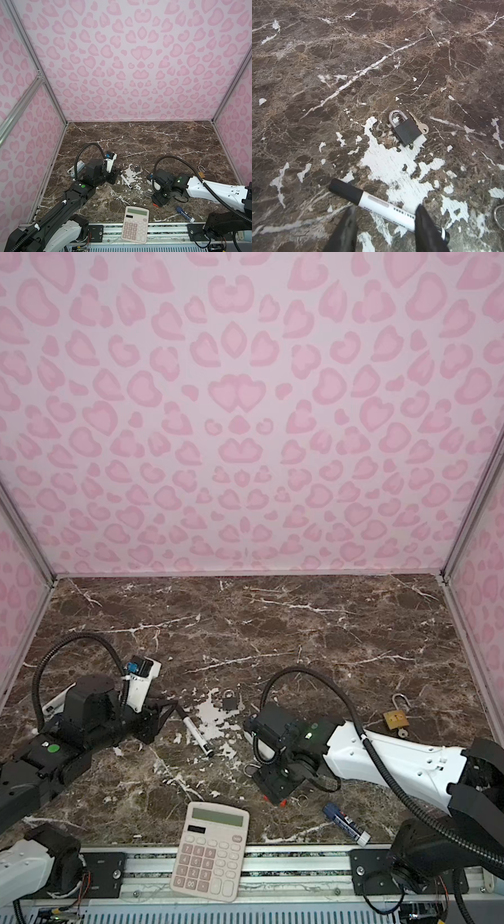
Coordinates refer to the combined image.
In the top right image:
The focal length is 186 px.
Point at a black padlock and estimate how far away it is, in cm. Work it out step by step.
Position in the image: (406, 129)
Endpoints: (392, 110), (414, 140)
Size in the image = sqrt((414 - 392)**2 + (140 - 110)**2) = 37 px
True size ~ 5.5 cm
Distance from the camera = focal length * true size / size in the image = 186 * 5.5 / 37 = 27.6 cm
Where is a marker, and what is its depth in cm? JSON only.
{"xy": [370, 200], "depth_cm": 20.6}
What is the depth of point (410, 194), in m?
0.23
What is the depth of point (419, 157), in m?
0.26
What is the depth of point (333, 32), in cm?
33.6
